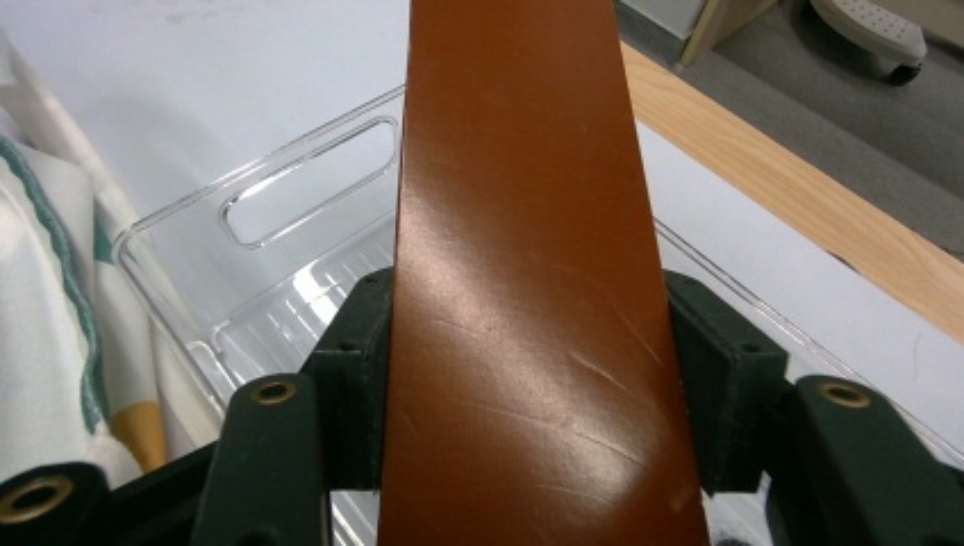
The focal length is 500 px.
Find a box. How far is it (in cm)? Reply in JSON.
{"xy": [517, 228], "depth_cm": 8.9}
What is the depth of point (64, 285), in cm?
16.3
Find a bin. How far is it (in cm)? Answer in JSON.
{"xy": [283, 228], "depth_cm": 25.8}
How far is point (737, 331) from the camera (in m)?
0.074
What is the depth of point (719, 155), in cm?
33.3
